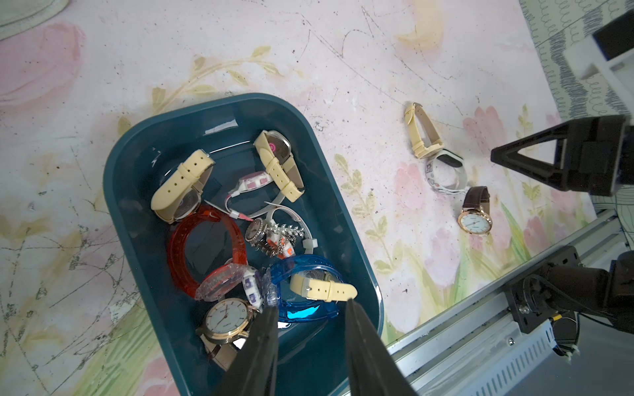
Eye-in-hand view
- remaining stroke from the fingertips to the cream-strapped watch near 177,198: 3.8 inches.
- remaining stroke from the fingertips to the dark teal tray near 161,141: 4.8 inches.
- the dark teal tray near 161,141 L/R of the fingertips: Left.
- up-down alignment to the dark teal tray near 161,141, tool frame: 1.6 inches up.
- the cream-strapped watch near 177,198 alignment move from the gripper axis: 4.3 inches to the left, then 0.1 inches up.
